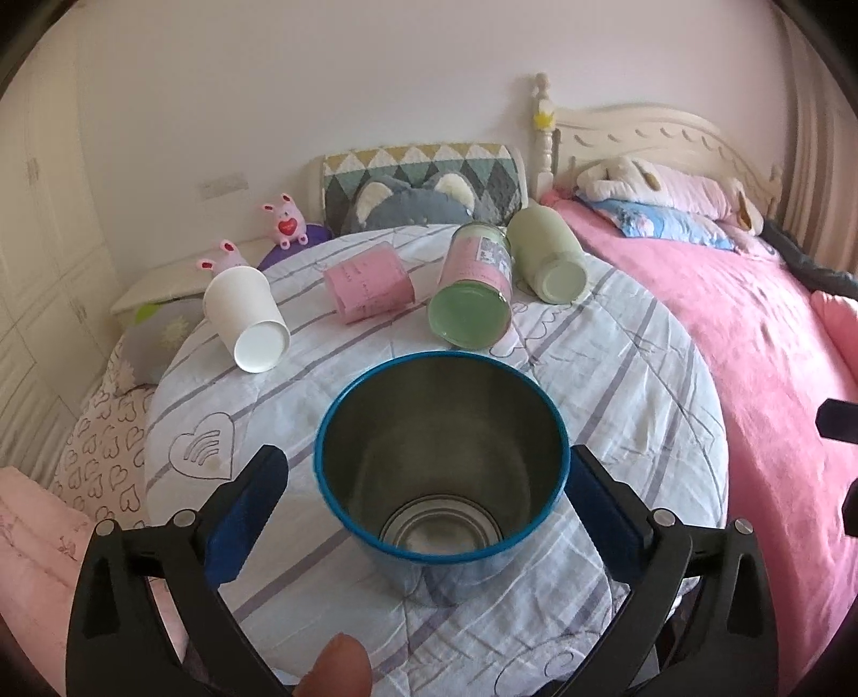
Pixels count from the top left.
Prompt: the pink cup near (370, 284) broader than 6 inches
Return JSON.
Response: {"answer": false}

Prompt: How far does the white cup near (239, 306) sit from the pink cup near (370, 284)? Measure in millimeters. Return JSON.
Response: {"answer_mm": 115}

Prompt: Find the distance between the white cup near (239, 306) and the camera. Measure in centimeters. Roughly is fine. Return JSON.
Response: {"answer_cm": 24}

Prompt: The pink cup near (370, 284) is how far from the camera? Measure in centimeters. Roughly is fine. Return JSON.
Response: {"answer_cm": 28}

